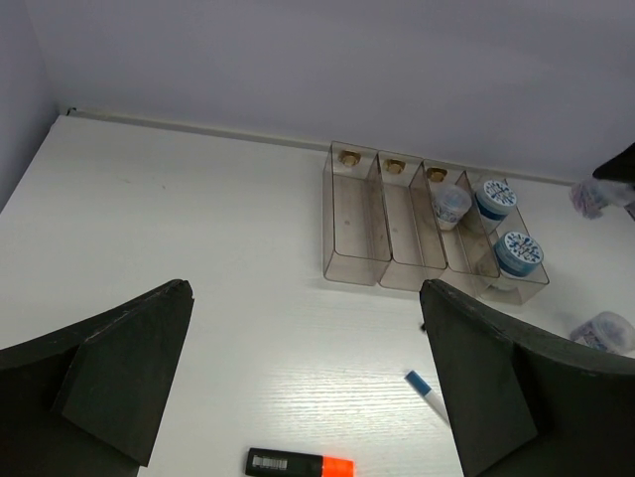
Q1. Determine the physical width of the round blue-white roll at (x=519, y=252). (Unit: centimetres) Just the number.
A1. 6.0

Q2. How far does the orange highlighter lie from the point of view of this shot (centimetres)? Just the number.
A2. 36.6

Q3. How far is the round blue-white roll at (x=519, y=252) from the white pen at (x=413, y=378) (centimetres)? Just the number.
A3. 23.8

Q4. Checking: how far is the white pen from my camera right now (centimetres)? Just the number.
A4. 46.5

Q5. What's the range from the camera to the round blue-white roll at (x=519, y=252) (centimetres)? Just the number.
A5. 54.4

